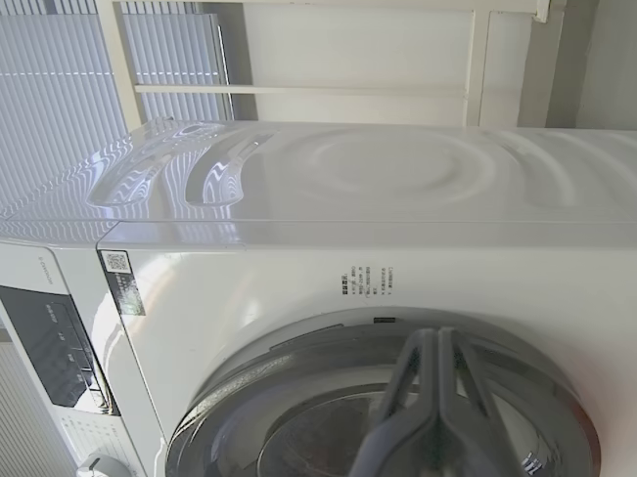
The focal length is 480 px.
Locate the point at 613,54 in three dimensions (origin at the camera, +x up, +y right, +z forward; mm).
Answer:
(345, 537, 806)

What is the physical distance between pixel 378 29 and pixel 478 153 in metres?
0.631

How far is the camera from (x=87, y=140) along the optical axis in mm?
1311

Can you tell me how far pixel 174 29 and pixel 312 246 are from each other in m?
0.887

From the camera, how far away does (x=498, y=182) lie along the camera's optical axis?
0.460 m

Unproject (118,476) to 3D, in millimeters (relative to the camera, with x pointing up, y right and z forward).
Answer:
(-255, -210, 544)

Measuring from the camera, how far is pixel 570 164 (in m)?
0.487

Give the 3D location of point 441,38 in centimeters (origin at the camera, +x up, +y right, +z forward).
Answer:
(43.3, 26.4, 102.4)

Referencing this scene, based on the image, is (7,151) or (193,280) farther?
(7,151)

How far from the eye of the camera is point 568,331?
0.394 metres

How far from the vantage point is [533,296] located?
0.384 meters

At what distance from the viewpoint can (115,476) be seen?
0.544 metres

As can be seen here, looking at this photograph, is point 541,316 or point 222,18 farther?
point 222,18

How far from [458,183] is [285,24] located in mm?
751

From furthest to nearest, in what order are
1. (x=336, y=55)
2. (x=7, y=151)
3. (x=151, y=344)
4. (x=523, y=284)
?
1. (x=7, y=151)
2. (x=336, y=55)
3. (x=151, y=344)
4. (x=523, y=284)

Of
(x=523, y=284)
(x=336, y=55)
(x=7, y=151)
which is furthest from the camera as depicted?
(x=7, y=151)

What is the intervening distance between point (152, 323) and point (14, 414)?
166.0 centimetres

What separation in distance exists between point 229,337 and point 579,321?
31.4cm

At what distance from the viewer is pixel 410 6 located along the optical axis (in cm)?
100.3

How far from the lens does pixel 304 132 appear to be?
601 mm

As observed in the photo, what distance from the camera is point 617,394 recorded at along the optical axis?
1.373ft

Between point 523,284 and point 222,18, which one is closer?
point 523,284

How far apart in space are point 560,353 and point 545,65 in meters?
0.759
